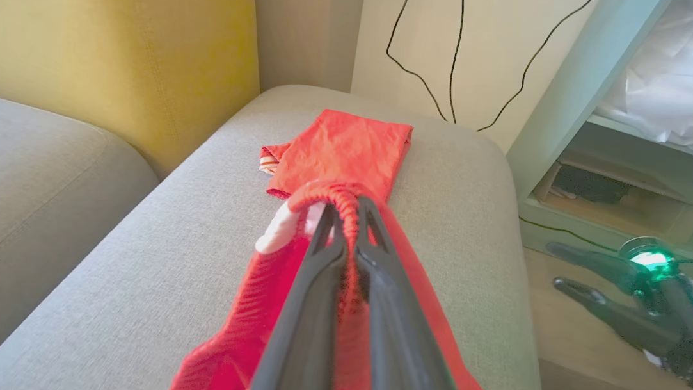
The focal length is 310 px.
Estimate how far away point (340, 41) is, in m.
0.734
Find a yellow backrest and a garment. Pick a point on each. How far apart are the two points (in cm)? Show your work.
Yellow backrest: pixel (96, 23), depth: about 44.3 cm
Garment: pixel (350, 148), depth: about 45.6 cm
Gap in the image plane: about 41.6 cm
Depth gap = 45.6 - 44.3 = 1.3 cm
Straight-line distance = sqrt(gap in the image plane^2 + depth gap^2) = sqrt(41.6^2 + 1.3^2) = 41.6 cm
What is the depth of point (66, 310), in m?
0.293
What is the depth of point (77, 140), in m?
0.508
